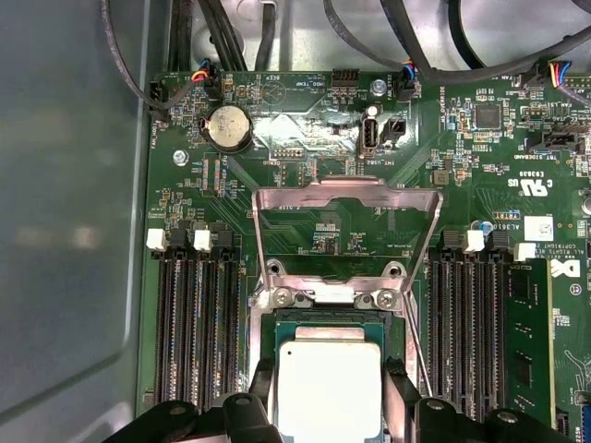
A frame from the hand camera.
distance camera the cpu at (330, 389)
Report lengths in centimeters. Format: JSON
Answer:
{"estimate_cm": 14}
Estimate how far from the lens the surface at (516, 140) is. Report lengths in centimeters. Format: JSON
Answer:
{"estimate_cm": 17}
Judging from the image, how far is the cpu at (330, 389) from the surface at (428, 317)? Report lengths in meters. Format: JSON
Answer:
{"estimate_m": 0.06}
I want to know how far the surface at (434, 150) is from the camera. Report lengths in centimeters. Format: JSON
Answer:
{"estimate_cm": 17}
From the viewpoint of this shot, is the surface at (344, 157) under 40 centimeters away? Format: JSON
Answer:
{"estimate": true}
